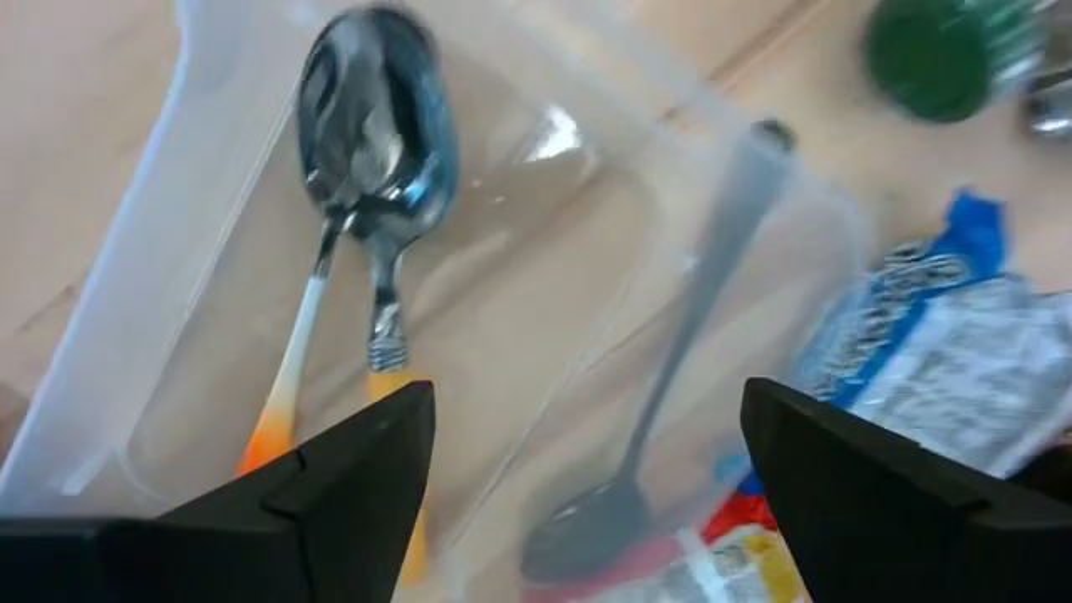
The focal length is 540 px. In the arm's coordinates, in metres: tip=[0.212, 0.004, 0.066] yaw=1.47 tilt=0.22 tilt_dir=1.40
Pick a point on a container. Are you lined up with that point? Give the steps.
Container: at (548, 270)
Spot straight below the gripper: (521, 281)
Gap right in the picture ≈ 0.009 m
Gap up in the picture ≈ 0.004 m
Picture right, in the arm's axes = (cos(yaw), sin(yaw)) = (cos(1.47), sin(1.47)) = (0.101, 0.995)
Picture up, in the arm's axes = (-sin(yaw), cos(yaw)) = (-0.995, 0.101)
Move = gap right × picture right + gap up × picture up = 0.009 × (0.101, 0.995) + 0.004 × (-0.995, 0.101) = (-0.003, 0.009) m
New position = tip + move = (0.212, 0.004) + (-0.003, 0.009) = (0.209, 0.013) m
Length of the move = √((-0.003)² + 0.009²) = 0.009 m
Lined up (within 0.02 m)? 0.009 < 0.02, so yes
